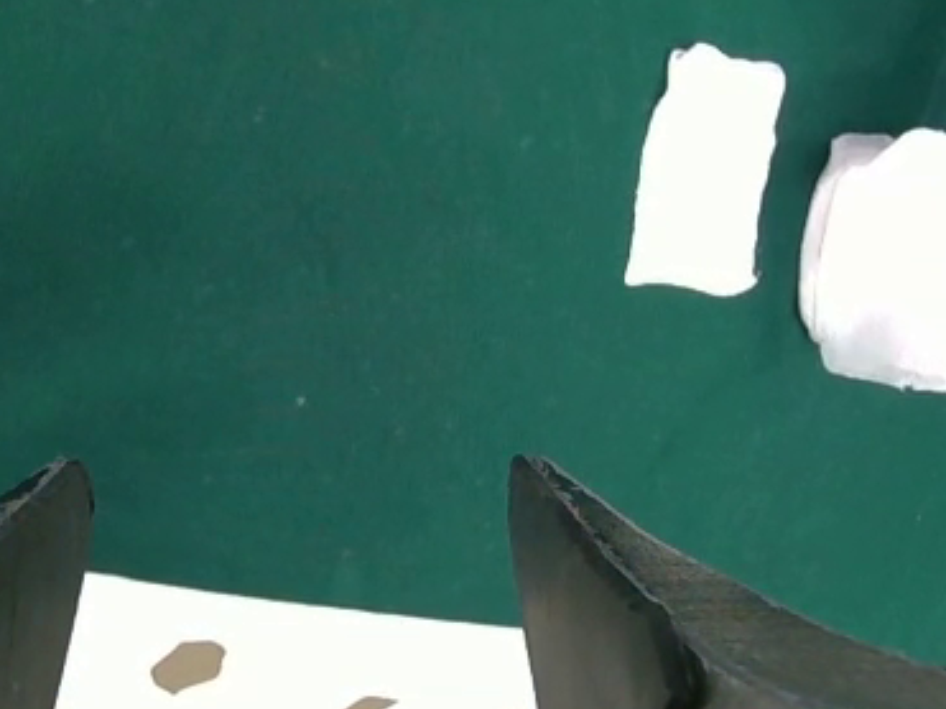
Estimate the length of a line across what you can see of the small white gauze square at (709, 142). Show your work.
Physical span: about 6.7 cm
Opposite edges: (688, 285), (723, 53)
Span in pixels = sqrt((723 - 688)^2 + (285 - 53)^2) = 235 px
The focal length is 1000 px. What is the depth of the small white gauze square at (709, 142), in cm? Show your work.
Depth = focal length * physical span / span in pixels = 1000 * 6.7 / 235 = 28.5 cm
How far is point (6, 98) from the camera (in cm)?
19.4
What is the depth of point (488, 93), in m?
0.25
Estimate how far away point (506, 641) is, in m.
0.30
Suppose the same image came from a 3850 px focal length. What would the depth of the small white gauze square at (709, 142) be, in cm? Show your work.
Depth = focal length * physical span / span in pixels = 3850 * 6.7 / 235 = 109.8 cm
